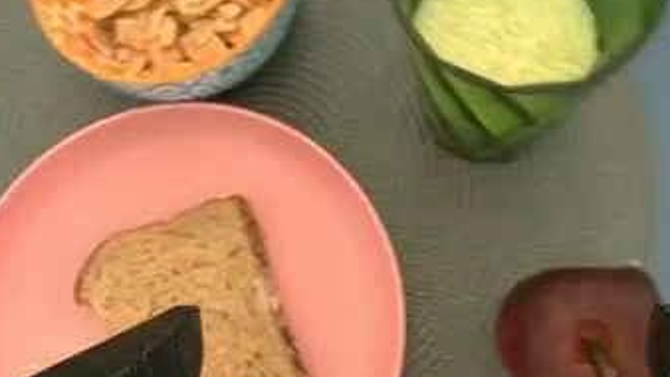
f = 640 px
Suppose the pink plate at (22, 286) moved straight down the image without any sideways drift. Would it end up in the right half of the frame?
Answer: no
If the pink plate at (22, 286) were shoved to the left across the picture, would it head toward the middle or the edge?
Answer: the edge
